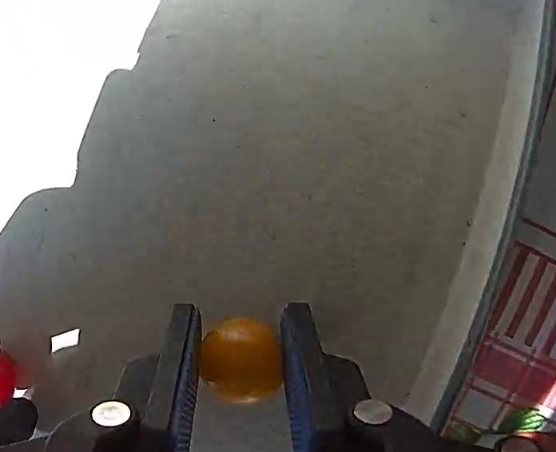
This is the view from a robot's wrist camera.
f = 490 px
[request] Find the real distance, not the image one, between the spot at pixel (490,194) and the spot at pixel (41,354). (in m)
[reply] Approx. 0.145 m.
[request] For the log: distance between the spot at pixel (311,418) and the spot at pixel (361,105)? (in m)
[reply] Approx. 0.085 m.
[request] What depth does the camera see the spot at pixel (311,418) at? (in m)
[reply] Approx. 0.078 m.
